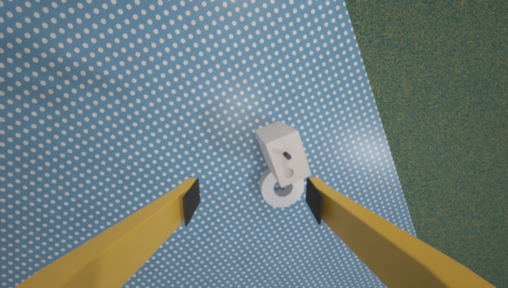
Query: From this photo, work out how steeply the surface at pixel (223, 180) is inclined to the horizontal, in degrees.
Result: approx. 0 degrees
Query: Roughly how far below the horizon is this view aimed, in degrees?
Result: approx. 72 degrees
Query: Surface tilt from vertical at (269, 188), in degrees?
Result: approx. 90 degrees
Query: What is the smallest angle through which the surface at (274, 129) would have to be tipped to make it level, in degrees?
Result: approx. 90 degrees
